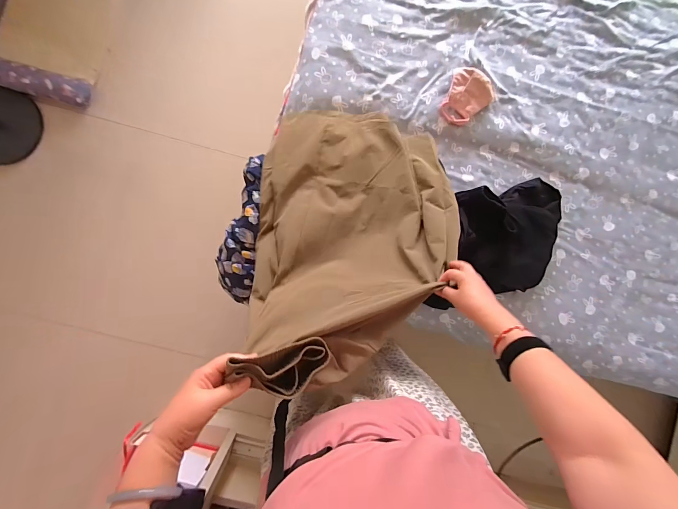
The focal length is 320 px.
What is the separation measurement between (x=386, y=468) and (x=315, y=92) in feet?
2.623

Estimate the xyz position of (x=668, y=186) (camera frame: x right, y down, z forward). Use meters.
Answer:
(0.935, -0.193, 0.905)

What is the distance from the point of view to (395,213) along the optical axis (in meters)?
0.736

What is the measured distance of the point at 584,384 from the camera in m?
0.366

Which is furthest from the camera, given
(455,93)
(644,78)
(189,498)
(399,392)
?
(644,78)

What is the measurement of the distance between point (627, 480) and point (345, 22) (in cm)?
98.5

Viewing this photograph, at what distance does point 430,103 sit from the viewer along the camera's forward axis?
0.820 metres

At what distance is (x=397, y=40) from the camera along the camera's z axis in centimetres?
83.1

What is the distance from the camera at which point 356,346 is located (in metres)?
0.544

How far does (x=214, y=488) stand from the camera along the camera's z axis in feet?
3.093

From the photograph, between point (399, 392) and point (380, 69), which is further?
point (380, 69)

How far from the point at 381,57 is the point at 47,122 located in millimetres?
1216

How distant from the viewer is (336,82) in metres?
0.805

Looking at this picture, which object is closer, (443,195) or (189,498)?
(189,498)

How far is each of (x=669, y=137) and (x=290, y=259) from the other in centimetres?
111.7

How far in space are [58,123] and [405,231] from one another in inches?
52.51

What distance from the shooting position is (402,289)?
0.624m

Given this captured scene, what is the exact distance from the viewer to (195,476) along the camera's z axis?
2.848 ft

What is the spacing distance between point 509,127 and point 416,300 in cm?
58.9

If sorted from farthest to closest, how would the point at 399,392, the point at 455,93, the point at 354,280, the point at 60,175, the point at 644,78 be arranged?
the point at 60,175, the point at 644,78, the point at 455,93, the point at 354,280, the point at 399,392

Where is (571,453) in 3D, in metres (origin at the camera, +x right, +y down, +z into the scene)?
(0.234, 0.201, 0.322)

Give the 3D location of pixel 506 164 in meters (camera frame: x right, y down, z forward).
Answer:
(0.454, -0.242, 0.863)

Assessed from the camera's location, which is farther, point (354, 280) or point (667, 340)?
point (667, 340)
